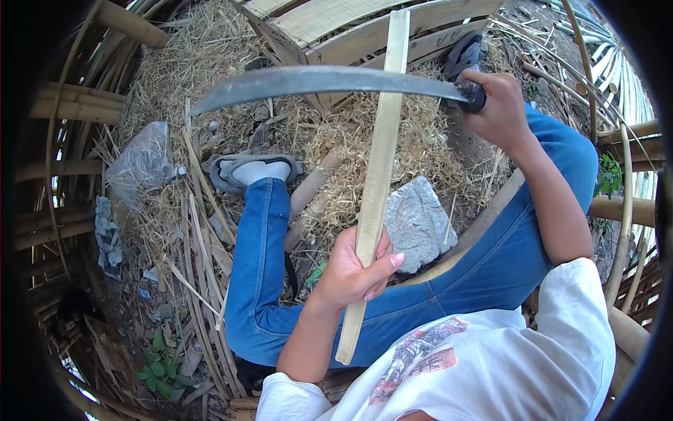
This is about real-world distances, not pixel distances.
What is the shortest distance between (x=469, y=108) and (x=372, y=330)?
386mm

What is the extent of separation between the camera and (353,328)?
0.868 ft

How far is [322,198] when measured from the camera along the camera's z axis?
0.557m

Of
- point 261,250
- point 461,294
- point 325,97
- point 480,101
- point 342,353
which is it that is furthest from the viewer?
point 261,250

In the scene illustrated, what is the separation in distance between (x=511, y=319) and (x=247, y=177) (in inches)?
26.85

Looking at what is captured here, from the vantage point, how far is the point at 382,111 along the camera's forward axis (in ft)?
0.690

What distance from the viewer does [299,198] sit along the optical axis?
550 millimetres

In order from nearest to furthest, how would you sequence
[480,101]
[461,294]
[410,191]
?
[480,101]
[461,294]
[410,191]

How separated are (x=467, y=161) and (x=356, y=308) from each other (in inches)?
21.50

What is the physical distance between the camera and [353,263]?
238 millimetres

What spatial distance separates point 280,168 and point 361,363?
50.4 cm

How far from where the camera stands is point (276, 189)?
0.505 meters

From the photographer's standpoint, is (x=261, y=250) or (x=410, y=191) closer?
(x=261, y=250)

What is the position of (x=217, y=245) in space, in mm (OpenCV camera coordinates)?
(-383, 86, 581)

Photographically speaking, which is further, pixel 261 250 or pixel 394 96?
pixel 261 250

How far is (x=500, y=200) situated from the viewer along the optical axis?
1.743 ft

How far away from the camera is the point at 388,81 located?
0.513 ft

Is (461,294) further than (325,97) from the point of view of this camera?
No

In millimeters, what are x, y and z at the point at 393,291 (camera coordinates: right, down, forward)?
(107, 155, 428)

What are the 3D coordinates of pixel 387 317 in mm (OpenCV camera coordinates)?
(84, 187, 367)

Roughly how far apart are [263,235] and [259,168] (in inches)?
7.44

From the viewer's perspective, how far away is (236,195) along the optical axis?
0.659 m

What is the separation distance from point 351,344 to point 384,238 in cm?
16.5
